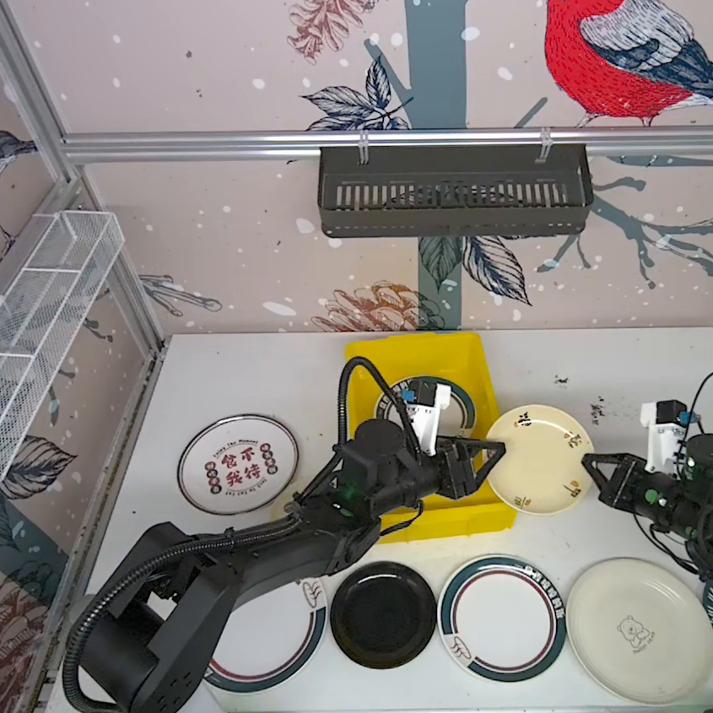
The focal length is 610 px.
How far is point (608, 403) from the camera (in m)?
1.135
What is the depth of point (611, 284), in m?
1.220
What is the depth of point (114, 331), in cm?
117.2
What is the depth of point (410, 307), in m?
1.256
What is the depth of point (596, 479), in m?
0.795
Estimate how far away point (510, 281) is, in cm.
122.0
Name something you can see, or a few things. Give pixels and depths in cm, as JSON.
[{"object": "large cream plate", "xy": [641, 627], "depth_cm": 86.3}, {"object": "white plate green rim", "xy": [501, 618], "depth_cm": 86.5}, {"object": "black hanging wire basket", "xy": [391, 190], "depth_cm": 97.6}, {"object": "black round plate", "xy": [383, 614], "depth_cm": 86.5}]
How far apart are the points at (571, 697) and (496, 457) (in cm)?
33.2
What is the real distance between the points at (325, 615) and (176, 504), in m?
0.323
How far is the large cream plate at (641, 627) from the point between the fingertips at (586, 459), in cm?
25.7
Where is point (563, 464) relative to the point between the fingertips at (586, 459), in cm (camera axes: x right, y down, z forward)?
-2.9, 0.8, 0.9
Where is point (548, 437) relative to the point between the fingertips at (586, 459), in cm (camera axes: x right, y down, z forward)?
-4.6, -2.8, 1.8
